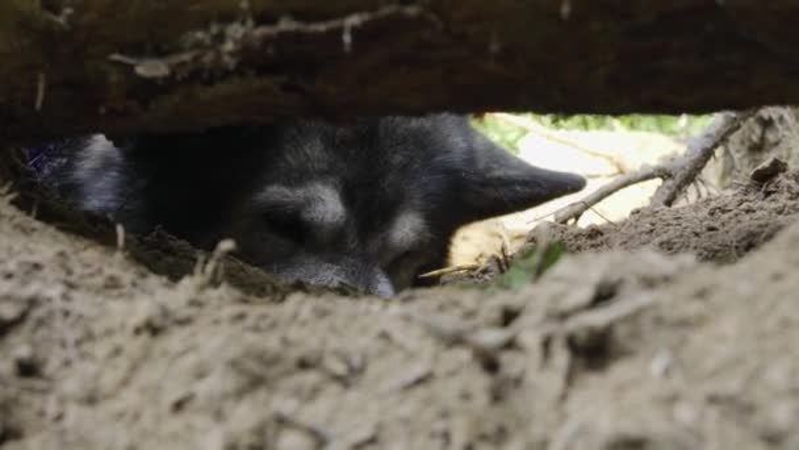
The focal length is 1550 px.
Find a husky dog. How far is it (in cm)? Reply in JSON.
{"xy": [312, 194], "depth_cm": 120.5}
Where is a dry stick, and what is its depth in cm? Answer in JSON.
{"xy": [665, 171], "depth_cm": 133.3}
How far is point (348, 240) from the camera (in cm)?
122.9
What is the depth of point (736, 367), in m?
0.732
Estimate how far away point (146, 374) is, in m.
0.782
